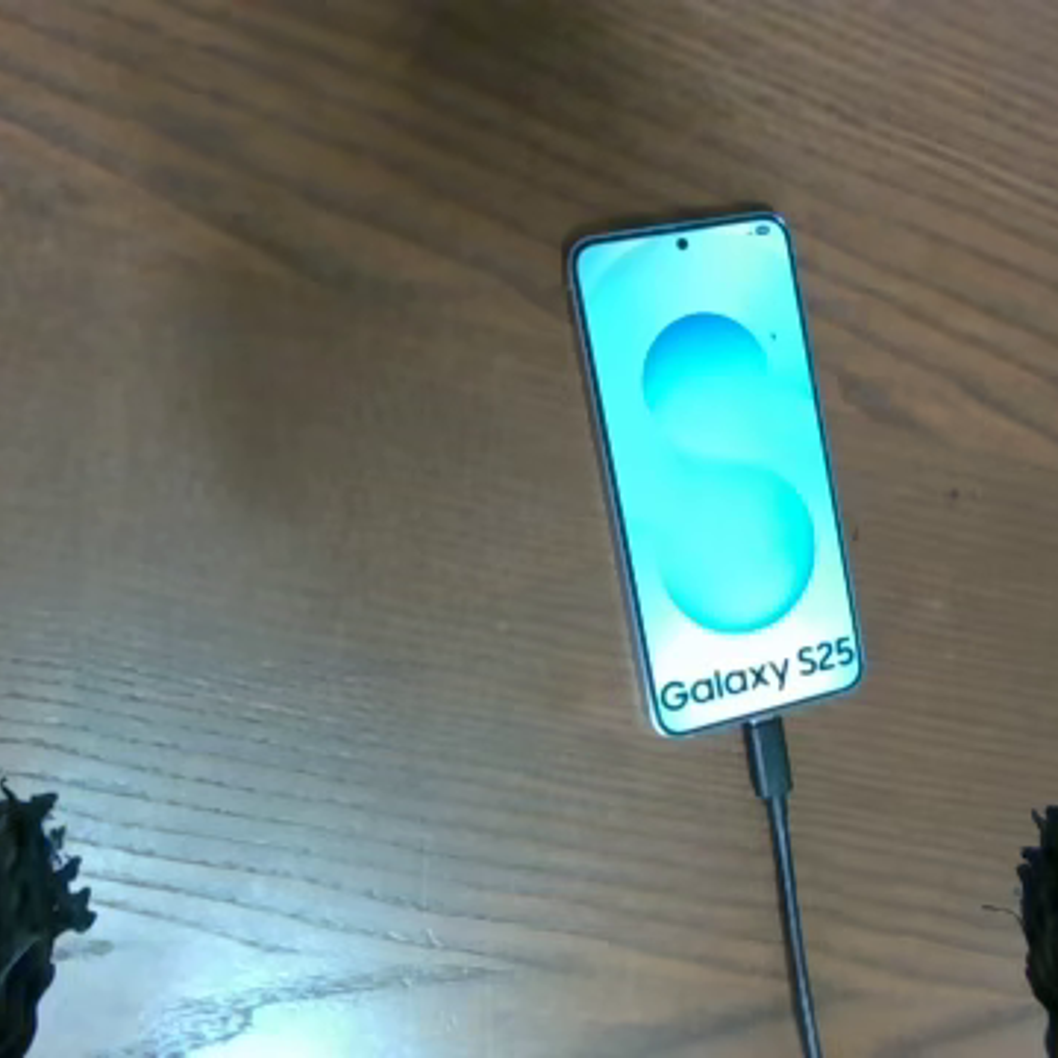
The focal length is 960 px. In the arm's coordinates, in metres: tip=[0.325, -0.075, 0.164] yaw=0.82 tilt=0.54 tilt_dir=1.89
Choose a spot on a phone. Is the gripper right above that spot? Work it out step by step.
Phone: at (686, 283)
Going straight down, the gripper lands at: (344, 658)
Gap right in the image ~ 0.094 m
Gap up in the image ~ 0.107 m
Image right, in the arm's axes = (cos(yaw), sin(yaw)) = (cos(0.82), sin(0.82)) = (0.682, 0.731)
Image up, in the arm's axes = (-sin(yaw), cos(yaw)) = (-0.731, 0.682)
Move = gap right * image right + gap up * image up = 0.094 * (0.682, 0.731) + 0.107 * (-0.731, 0.682) = (-0.014, 0.142) m
New position = tip + move = (0.325, -0.075) + (-0.014, 0.142) = (0.311, 0.067) m
Distance to move = sqrt((-0.014)**2 + 0.142**2) = 0.143 m
Lined up (within 0.02 m)? 0.143 >= 0.02, so no
